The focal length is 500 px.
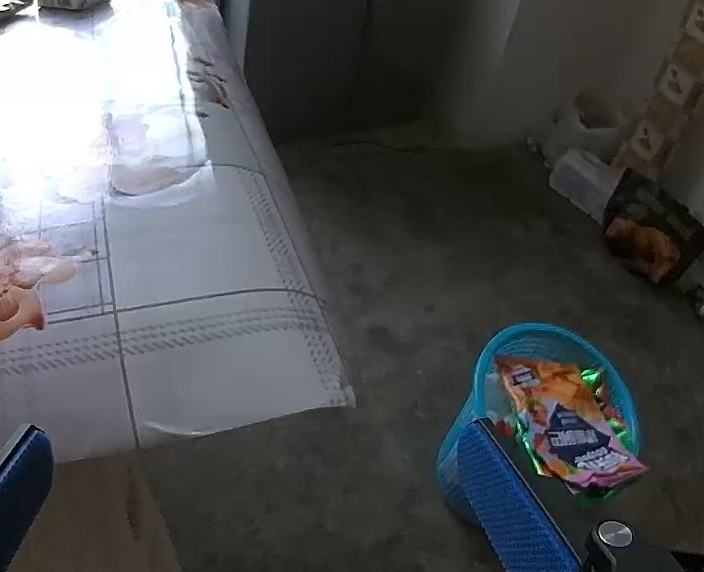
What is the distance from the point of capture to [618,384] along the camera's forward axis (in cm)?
65.7

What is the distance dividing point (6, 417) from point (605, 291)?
121.4cm

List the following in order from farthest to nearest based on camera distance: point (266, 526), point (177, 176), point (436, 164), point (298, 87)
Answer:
point (436, 164) > point (298, 87) > point (266, 526) > point (177, 176)

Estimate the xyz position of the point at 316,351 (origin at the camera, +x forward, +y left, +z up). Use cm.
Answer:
(24.2, 1.7, -3.1)

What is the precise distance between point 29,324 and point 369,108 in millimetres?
1151

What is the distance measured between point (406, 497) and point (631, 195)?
963 millimetres

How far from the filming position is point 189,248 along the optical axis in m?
0.256

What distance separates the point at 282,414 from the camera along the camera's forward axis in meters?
0.216

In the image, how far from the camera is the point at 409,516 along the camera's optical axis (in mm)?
671

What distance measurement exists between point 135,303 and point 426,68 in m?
1.214

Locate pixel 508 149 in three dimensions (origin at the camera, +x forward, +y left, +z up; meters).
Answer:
(1.449, -0.488, 0.406)

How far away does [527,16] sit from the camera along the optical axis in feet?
3.703

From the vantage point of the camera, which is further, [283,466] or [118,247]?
[283,466]

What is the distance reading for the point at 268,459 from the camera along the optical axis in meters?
0.677

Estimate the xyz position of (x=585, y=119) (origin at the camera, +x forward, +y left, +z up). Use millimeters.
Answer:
(1409, -754, 507)

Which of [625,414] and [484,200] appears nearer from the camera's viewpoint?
[625,414]

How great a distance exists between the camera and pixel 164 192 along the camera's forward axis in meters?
0.279

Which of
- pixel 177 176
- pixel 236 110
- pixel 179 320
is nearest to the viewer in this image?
pixel 179 320

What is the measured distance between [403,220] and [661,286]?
0.775 meters

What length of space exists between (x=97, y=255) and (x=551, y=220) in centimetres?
121.8

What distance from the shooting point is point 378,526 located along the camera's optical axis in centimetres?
65.2

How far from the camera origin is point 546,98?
4.586ft
